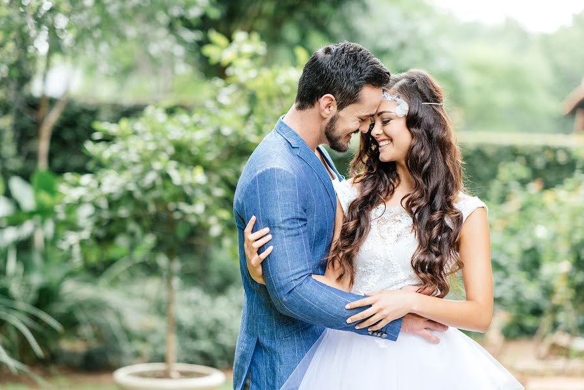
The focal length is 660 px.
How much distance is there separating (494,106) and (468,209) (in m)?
31.2

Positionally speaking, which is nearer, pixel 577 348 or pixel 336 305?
pixel 336 305

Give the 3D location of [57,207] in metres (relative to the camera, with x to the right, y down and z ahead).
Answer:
(-1.80, 0.09, 5.06)

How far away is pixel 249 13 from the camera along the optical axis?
28.9 feet

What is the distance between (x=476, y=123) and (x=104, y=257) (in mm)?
29180

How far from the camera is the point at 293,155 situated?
236 cm

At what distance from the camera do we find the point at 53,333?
616 cm

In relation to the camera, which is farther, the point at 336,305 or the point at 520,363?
the point at 520,363

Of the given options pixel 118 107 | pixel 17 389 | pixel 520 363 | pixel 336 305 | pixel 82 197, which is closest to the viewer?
pixel 336 305

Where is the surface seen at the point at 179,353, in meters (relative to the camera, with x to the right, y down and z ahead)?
(-1.15, 1.62, 6.78)

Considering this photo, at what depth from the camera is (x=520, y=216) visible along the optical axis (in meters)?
8.01

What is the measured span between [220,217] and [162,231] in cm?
56

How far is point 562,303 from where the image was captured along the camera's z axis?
23.7ft

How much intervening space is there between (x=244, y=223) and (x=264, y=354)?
48cm

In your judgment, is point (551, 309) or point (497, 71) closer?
point (551, 309)

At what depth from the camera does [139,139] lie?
4.78 metres

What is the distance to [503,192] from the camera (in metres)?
8.97

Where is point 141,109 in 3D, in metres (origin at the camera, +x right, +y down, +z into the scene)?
(-1.93, -1.10, 8.50)

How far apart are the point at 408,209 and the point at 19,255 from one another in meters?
5.02

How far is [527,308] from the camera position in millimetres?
7703

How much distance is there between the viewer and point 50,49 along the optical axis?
179 inches

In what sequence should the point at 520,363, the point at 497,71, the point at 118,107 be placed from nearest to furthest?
1. the point at 520,363
2. the point at 118,107
3. the point at 497,71

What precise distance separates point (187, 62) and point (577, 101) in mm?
12039
